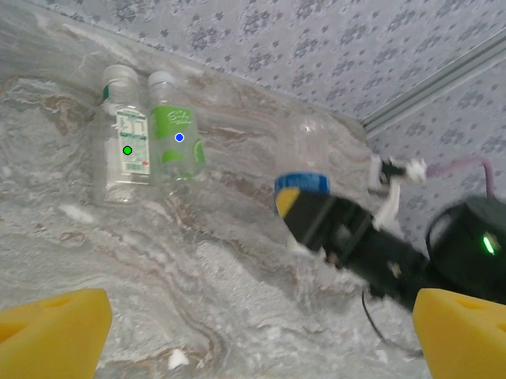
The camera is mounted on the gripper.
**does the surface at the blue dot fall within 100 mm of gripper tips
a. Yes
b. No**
b. No

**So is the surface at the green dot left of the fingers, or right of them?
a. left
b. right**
a. left

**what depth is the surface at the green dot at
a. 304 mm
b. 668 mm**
a. 304 mm

